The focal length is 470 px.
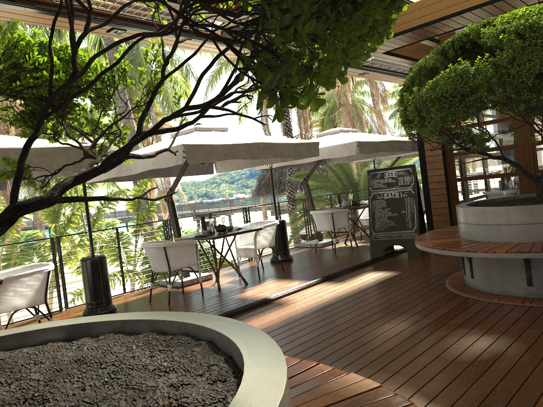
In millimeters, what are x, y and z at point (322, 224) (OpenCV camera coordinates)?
(920, 547, 8449)

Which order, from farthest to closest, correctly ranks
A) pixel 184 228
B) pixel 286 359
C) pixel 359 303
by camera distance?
1. pixel 184 228
2. pixel 359 303
3. pixel 286 359

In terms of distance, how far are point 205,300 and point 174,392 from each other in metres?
4.80

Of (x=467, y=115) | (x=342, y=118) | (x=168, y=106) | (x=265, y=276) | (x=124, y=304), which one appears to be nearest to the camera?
(x=467, y=115)

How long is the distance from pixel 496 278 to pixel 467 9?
116 inches

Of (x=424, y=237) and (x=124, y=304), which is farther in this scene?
(x=124, y=304)

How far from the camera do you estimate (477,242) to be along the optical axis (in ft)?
14.9

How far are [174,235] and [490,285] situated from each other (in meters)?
4.59

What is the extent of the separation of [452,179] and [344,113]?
11.5 metres

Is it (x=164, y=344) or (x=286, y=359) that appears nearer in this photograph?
(x=164, y=344)

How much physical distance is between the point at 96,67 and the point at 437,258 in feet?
18.7

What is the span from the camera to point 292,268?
24.0 feet

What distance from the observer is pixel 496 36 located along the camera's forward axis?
12.8ft

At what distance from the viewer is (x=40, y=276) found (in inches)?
183

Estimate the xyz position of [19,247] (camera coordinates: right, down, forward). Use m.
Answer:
(-5.98, 1.25, 11.18)

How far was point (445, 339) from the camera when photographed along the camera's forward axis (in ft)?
11.6

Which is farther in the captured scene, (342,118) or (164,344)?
(342,118)

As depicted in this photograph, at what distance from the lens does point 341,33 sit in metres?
0.76

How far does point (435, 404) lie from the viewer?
2575 mm

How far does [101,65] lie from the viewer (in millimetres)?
2260

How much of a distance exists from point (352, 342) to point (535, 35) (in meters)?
2.78

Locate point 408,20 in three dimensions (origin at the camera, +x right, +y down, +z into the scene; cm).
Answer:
(165, -211, 569)

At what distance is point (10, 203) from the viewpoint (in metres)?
1.31
